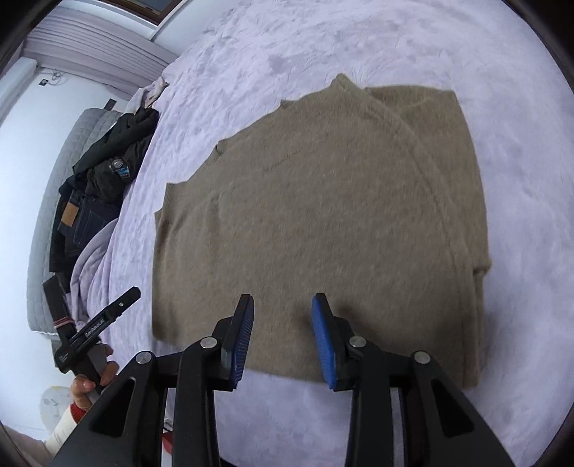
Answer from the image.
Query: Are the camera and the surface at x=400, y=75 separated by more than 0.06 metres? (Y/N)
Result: Y
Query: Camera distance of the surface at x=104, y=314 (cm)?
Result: 19.5
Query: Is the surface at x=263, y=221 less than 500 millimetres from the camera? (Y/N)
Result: Y
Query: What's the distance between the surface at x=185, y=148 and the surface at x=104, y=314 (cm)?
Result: 34.8
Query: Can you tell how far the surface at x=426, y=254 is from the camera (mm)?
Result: 125
